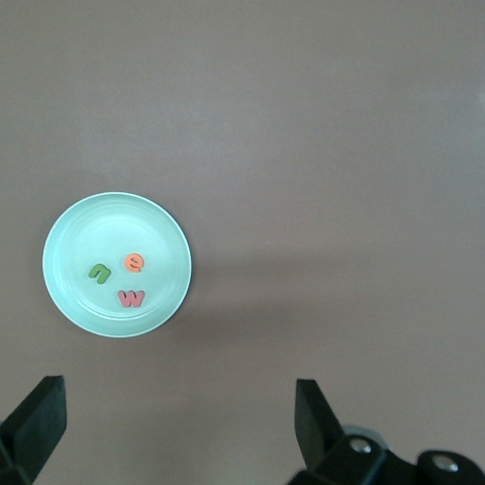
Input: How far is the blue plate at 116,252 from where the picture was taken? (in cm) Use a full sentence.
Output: The estimated depth of the blue plate at 116,252 from the camera is 54.0 centimeters.
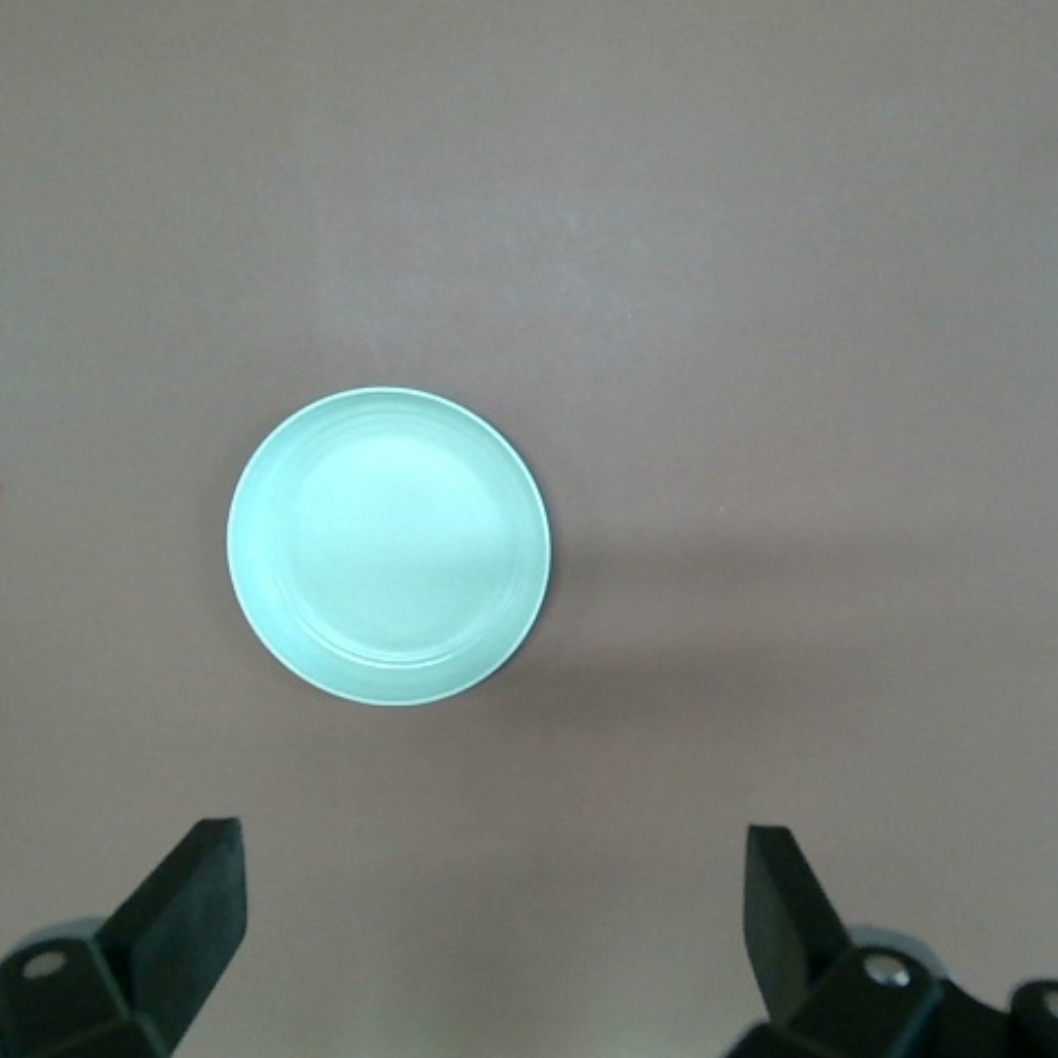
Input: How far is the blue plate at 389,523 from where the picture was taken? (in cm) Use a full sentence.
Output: The estimated depth of the blue plate at 389,523 from the camera is 53.8 centimeters.
